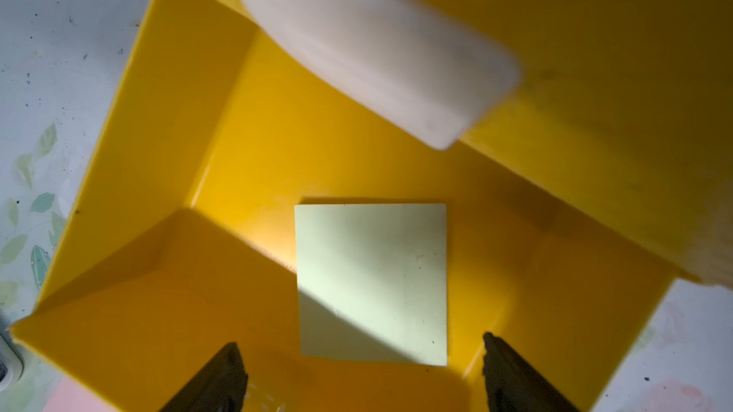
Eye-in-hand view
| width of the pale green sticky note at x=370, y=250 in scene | 0.075 m |
